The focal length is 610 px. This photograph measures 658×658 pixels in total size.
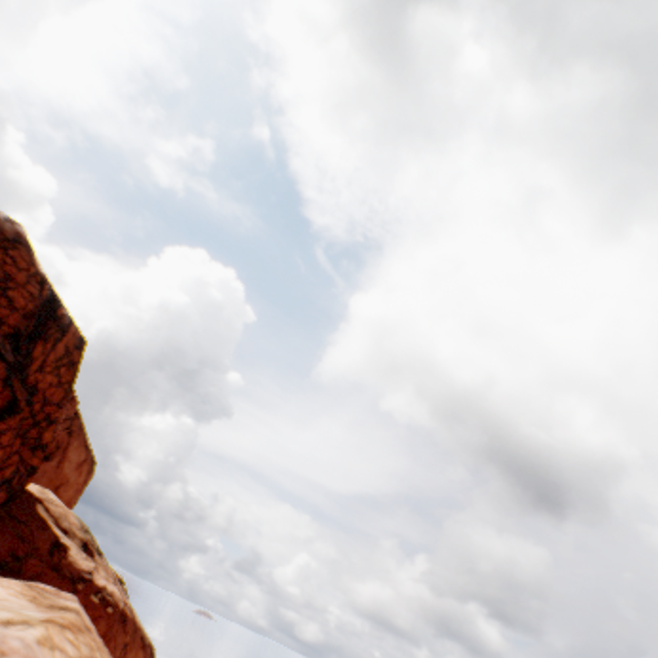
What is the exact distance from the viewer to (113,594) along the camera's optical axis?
65.3 ft

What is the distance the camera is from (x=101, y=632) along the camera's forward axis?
18266mm

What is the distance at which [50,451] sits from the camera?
35.0 metres

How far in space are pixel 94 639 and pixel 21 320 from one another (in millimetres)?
9359

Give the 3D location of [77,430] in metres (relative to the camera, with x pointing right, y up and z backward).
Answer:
(-15.44, -6.64, -37.27)

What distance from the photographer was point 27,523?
18355 millimetres

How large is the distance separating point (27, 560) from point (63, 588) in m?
1.42

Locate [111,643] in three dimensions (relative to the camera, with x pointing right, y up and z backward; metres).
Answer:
(-7.27, -10.64, -19.08)

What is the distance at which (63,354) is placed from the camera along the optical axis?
19.2 metres

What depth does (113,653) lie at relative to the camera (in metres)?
19.3

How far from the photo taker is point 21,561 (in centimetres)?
1726

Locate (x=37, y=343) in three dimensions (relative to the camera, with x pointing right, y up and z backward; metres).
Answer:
(-8.35, -0.62, -17.85)

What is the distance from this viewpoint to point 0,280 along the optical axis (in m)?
15.6

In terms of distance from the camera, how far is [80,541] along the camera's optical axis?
74.8ft
